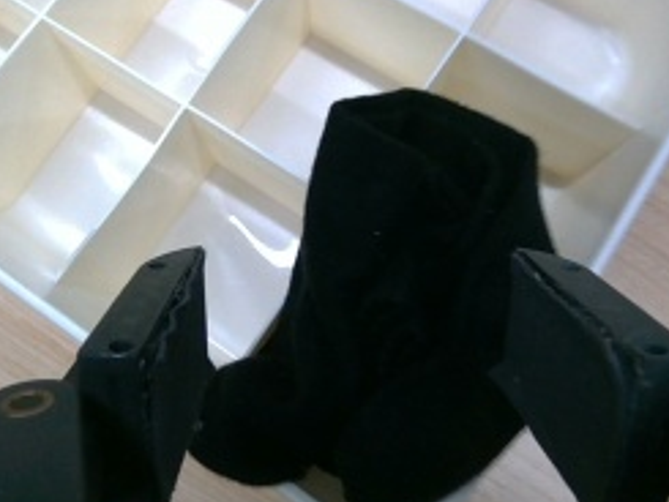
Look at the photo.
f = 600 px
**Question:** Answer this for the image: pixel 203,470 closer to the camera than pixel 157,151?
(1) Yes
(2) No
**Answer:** (2) No

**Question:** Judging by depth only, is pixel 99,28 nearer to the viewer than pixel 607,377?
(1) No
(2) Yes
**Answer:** (1) No

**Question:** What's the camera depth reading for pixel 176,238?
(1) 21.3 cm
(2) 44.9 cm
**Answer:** (1) 21.3 cm

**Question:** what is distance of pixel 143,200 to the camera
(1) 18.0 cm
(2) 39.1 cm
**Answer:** (1) 18.0 cm

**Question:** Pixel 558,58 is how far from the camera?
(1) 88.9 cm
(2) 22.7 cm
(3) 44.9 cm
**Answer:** (2) 22.7 cm

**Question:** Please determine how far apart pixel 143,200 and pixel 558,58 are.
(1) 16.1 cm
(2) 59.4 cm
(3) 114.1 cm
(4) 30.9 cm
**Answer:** (1) 16.1 cm

